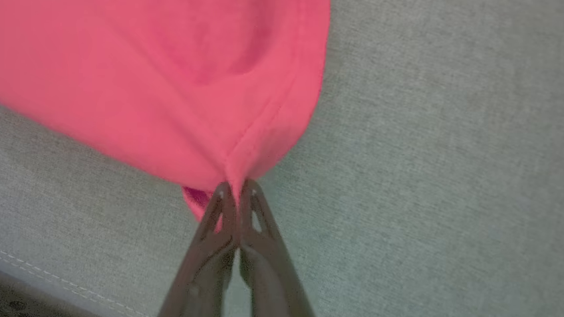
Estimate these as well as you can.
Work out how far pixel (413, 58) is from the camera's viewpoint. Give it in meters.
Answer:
0.191 meters
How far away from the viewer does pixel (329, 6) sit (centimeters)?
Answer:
18.2 centimeters
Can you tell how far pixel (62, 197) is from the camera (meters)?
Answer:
0.176 meters
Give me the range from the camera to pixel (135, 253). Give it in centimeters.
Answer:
17.7 centimeters
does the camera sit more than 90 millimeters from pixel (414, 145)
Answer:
yes
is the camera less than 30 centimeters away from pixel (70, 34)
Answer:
yes
